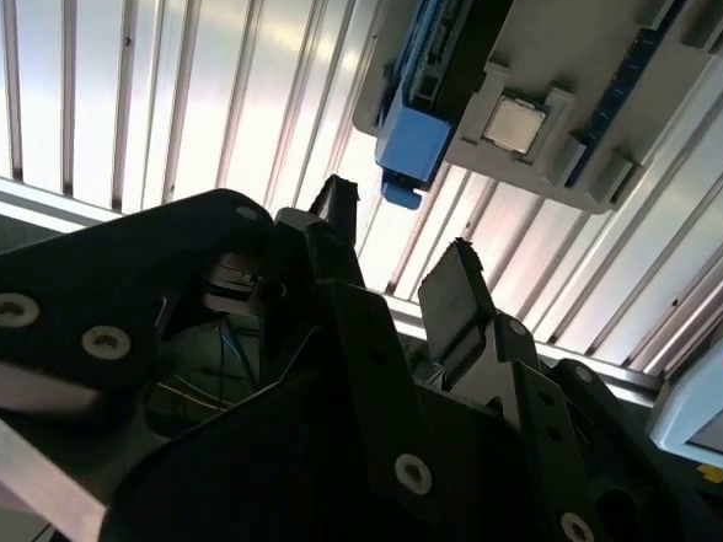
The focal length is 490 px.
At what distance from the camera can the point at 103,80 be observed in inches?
13.75

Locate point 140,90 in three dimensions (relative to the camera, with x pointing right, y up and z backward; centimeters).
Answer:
(-16.1, 13.2, -35.2)

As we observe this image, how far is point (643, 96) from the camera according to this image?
0.325 metres

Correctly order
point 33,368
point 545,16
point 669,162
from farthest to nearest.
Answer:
point 669,162
point 545,16
point 33,368

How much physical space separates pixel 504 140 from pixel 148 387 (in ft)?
1.045

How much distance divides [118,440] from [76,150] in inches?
15.18

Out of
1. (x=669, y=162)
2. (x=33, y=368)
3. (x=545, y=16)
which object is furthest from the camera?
(x=669, y=162)

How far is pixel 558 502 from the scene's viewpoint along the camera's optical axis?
0.070m

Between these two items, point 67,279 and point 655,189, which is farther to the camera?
point 655,189

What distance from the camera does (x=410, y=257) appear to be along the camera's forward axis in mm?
414

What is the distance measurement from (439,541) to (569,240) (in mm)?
374

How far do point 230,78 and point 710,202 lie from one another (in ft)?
1.223

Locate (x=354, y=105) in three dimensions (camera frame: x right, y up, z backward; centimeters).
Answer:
(-0.5, 11.9, -34.9)

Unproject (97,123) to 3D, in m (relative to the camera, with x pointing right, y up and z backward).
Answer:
(-0.200, 0.112, -0.367)

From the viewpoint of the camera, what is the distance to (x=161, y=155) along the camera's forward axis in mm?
378

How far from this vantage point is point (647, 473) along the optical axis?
94mm

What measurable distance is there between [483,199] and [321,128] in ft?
0.449

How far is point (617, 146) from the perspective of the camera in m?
0.343

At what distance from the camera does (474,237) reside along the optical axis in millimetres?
400

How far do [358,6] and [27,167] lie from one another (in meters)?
0.290

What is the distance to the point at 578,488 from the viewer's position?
7.5cm

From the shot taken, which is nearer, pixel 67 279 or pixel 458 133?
pixel 67 279

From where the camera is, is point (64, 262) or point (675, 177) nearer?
point (64, 262)
